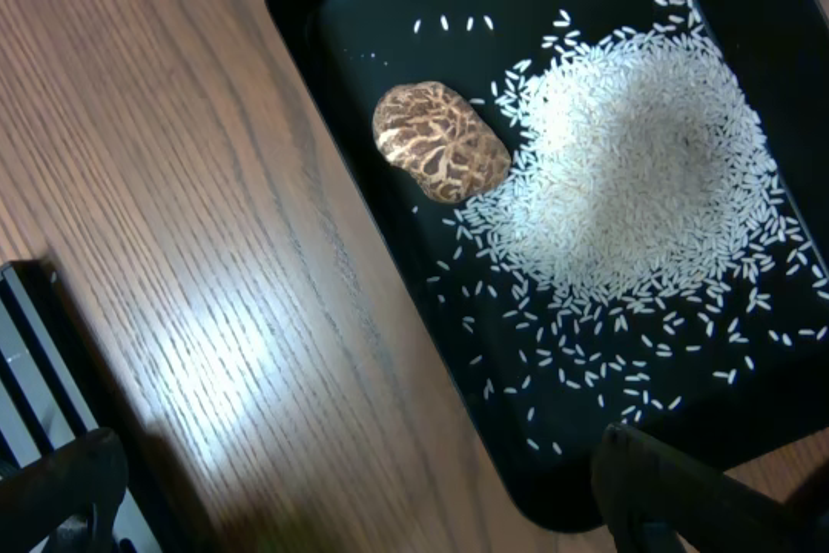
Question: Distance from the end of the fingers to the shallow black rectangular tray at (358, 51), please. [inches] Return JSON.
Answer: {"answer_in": 7.9}

